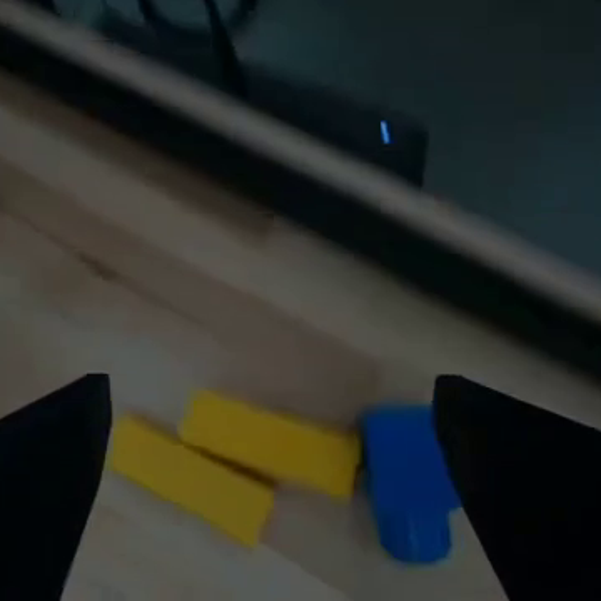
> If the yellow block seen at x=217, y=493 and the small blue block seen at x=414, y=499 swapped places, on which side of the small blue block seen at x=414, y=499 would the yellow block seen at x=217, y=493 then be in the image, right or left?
Right.
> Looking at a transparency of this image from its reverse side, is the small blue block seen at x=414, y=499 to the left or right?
Left.
